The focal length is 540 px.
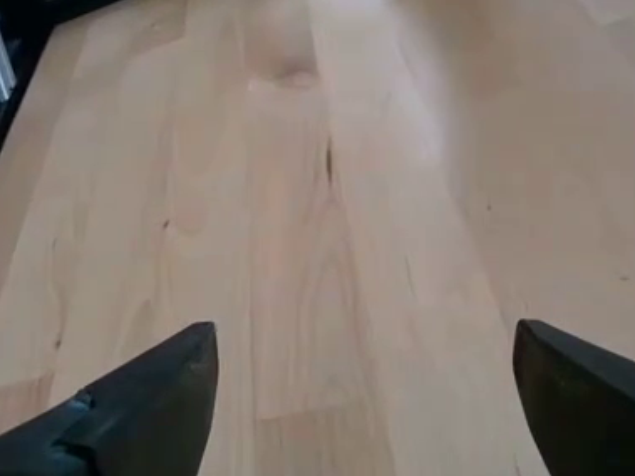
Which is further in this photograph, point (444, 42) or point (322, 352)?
point (444, 42)

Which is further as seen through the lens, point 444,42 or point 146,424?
point 444,42

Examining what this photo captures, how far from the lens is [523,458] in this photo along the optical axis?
0.156 metres

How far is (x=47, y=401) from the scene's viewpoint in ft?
0.733

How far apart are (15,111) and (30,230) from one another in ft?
0.517

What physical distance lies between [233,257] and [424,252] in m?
0.085

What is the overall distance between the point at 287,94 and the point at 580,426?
10.31 inches

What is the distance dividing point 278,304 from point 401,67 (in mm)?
153

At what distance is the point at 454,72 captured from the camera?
0.919 feet

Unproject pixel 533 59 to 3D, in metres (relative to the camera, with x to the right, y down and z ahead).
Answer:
(0.105, -0.087, 0.270)

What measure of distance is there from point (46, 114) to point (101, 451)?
384 millimetres

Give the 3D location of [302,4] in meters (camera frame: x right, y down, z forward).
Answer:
(-0.010, -0.158, 0.375)

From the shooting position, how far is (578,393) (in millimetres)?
83

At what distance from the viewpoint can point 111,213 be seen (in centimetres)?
29.2

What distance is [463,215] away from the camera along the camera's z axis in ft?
0.725

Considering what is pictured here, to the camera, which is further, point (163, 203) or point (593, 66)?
point (163, 203)

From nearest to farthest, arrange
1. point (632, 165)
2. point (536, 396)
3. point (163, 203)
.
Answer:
point (536, 396), point (632, 165), point (163, 203)

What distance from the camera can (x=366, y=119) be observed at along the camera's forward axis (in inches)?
10.95

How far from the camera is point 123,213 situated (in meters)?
0.289

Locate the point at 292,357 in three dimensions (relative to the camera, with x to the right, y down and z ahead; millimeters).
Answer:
(-9, 45, 202)

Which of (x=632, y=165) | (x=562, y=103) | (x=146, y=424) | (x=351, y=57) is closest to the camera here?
(x=146, y=424)

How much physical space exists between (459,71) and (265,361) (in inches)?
6.96

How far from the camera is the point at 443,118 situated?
0.858ft
